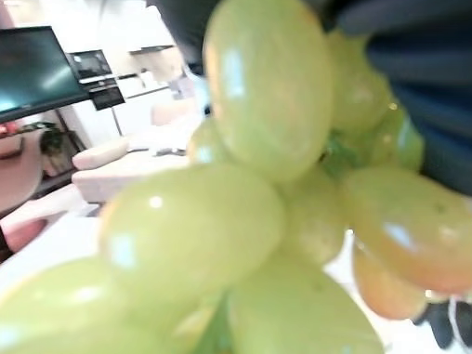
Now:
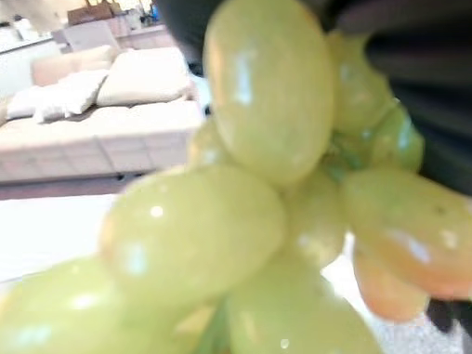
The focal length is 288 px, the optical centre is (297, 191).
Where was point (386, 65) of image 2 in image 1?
on the gripper
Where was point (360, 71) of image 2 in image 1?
moved
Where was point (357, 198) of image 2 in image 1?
moved
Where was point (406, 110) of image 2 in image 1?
on the gripper
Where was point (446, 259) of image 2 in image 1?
moved
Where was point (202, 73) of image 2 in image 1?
on the gripper
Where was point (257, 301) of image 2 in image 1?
moved
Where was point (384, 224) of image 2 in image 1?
moved
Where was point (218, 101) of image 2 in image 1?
on the gripper
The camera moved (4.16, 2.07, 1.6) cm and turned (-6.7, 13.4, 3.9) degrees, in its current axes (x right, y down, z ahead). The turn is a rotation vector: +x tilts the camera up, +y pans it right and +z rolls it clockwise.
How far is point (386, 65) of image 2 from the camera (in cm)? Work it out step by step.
In image 1: it moves with the camera, so can't triangulate
Depth by eye ~ 6.3 cm
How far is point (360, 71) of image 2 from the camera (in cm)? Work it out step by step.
In image 1: it moved, so can't triangulate
Depth by eye ~ 7.2 cm
